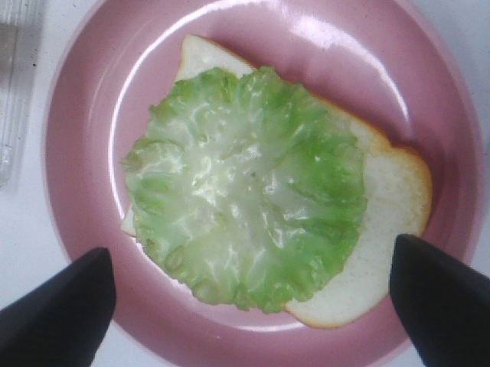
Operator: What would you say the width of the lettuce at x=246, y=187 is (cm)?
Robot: 11.2 cm
